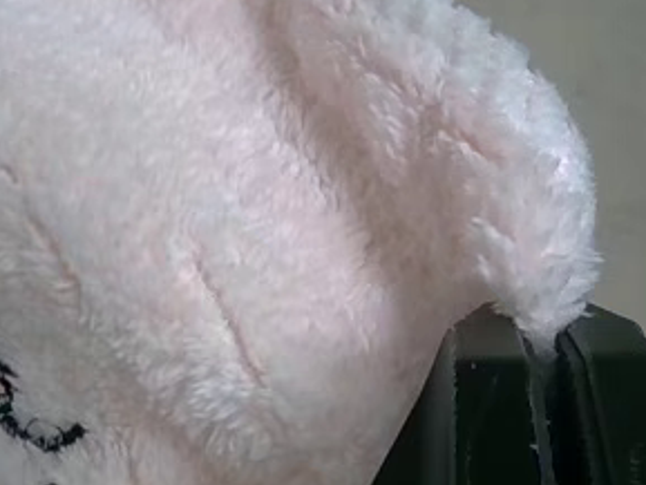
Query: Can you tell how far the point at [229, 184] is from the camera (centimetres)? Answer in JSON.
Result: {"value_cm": 11.3}
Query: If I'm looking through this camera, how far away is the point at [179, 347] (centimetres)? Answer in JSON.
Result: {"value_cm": 10.6}
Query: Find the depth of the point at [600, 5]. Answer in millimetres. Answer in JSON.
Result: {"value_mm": 156}
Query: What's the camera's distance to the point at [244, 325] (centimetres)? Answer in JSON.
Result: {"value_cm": 10.6}
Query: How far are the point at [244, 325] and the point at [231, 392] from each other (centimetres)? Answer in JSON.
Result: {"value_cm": 0.8}
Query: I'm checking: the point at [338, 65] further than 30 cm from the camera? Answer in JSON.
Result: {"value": false}
